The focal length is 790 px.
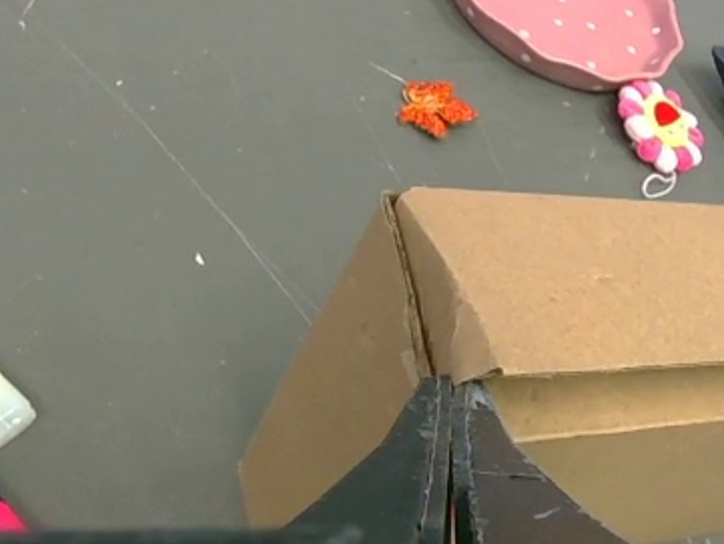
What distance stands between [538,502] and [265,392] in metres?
0.262

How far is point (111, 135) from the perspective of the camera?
386 mm

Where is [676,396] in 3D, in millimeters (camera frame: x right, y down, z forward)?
(73, 29, 174)

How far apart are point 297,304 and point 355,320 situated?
18.3cm

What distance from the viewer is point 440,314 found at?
0.153m

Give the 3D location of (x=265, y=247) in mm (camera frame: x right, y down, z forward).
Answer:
(-44, -11, 378)

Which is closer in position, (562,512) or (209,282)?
(562,512)

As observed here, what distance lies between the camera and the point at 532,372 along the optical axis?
13.7 cm

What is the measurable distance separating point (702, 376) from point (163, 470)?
209mm

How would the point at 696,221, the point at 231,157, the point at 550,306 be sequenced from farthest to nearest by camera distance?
1. the point at 231,157
2. the point at 696,221
3. the point at 550,306

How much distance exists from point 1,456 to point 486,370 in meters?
0.223

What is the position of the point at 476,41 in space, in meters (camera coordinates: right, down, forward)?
(0.076, -0.152, 0.516)

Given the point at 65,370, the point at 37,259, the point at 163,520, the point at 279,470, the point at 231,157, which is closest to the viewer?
the point at 279,470

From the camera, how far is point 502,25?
49.7 cm

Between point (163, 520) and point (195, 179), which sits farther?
point (195, 179)

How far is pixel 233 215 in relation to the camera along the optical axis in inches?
15.06

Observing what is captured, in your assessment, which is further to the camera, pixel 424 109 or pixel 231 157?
pixel 424 109

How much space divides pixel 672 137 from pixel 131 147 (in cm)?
33.8

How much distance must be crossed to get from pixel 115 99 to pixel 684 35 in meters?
0.451

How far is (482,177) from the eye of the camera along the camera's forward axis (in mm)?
449

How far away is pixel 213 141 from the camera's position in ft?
1.323

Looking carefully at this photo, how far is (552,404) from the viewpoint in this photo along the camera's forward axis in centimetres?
16.2

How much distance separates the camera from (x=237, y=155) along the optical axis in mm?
402
